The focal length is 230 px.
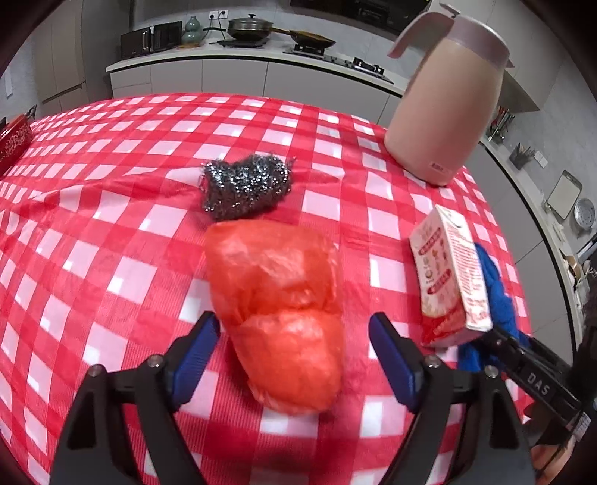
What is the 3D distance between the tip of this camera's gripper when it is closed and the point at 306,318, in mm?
39

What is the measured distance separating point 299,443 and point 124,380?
100 millimetres

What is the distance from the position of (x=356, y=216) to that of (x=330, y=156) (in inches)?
3.75

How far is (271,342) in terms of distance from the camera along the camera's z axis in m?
0.09

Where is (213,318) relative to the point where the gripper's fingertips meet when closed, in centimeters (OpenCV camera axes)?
(-3.8, -0.3, -2.4)

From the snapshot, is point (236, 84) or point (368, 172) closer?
point (368, 172)

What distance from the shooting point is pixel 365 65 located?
1116 millimetres

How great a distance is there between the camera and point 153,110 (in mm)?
271

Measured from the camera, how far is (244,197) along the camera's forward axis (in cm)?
15.2

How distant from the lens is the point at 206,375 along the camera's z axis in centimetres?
11.3

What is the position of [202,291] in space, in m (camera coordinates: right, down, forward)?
(-0.058, 0.024, 0.141)

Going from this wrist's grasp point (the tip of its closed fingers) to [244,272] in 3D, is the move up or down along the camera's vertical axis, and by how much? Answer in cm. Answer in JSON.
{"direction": "up", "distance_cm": 2.7}

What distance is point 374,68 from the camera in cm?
111.6

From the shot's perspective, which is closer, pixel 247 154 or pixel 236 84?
pixel 247 154

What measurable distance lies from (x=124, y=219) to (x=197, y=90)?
155.0 centimetres

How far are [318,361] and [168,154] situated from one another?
24.8 centimetres

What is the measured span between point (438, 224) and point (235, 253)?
0.16 meters

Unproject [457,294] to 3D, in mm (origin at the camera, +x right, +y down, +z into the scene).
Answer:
(112, 27, 122)

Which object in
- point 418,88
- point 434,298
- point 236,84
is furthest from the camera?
point 236,84

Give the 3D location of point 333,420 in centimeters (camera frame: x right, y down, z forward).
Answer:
(2.6, 10.1, 11.0)

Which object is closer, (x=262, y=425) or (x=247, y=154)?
(x=262, y=425)

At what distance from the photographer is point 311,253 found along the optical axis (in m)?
0.10

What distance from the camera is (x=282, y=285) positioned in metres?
0.10

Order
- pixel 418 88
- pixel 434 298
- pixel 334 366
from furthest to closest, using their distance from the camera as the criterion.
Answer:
pixel 418 88, pixel 434 298, pixel 334 366

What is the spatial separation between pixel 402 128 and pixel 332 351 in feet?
0.97

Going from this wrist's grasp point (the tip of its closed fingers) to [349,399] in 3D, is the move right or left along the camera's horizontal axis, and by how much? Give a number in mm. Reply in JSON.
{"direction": "right", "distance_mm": 37}

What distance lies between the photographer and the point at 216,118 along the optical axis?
26.8cm
